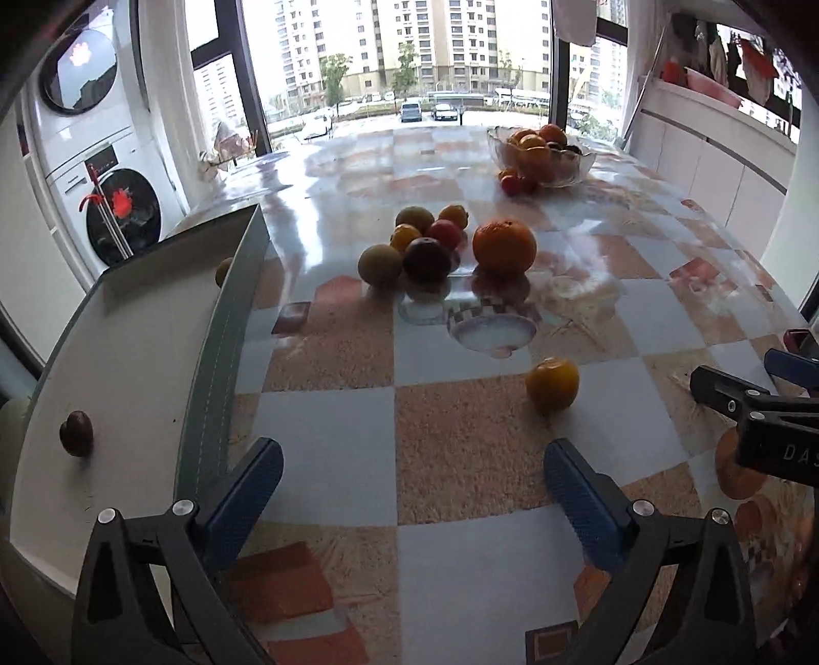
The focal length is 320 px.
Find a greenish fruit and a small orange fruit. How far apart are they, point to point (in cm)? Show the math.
Greenish fruit: at (379, 263), depth ≈ 17.5 cm
Small orange fruit: at (553, 384), depth ≈ 11.7 cm
Offset in the image plane ≈ 9.8 cm
Depth offset = 17.5 − 11.7 = 5.8 cm
Straight-line distance = √(offset in the image plane² + depth offset²) = √(9.8² + 5.8²) = 11.4 cm
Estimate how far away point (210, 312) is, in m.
0.19
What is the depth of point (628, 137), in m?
1.20
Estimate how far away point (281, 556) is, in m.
0.09
